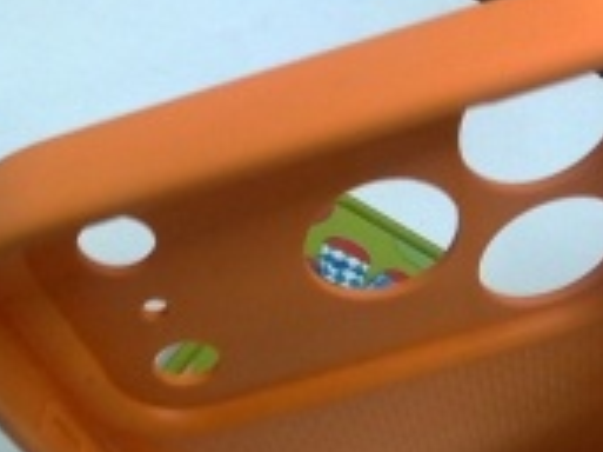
1. How far apart are point [114, 340] and point [431, 308] in real space, point to point?
0.037 m or so.
2. Report the depth value at point [107, 107].
I'd say 0.321 m.
3. how far away is point [326, 259] from the camera in this shot
0.282 m or so.
4. Give an estimate of the distance between point [379, 421] and point [118, 146].
0.058 m or so.
5. How far does the camera sit from point [379, 421]?
It's about 0.102 m away.
6. Given 0.2 m, is point [431, 308] nearer the camera than that?
yep
7. Where along the depth axis is point [199, 220], counting from the camera?
0.076 m, roughly.
